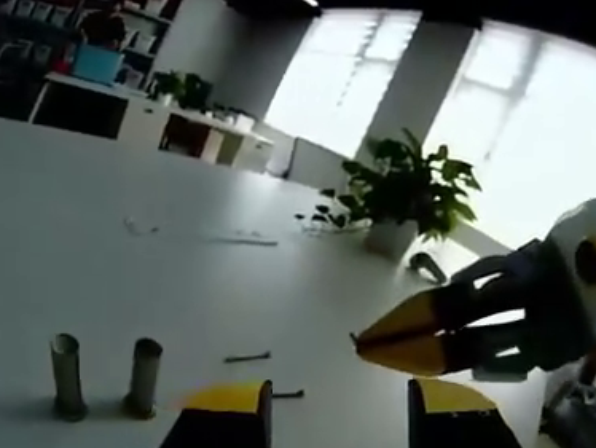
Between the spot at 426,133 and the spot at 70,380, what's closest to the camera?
the spot at 70,380
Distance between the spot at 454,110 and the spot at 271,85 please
8.8 ft
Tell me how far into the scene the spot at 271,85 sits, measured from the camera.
14.3 ft
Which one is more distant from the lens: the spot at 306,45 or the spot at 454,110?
the spot at 306,45
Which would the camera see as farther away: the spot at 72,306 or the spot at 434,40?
the spot at 434,40
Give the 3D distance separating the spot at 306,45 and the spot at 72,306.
14.7 ft
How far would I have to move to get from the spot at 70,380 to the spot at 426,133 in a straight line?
9.5 ft
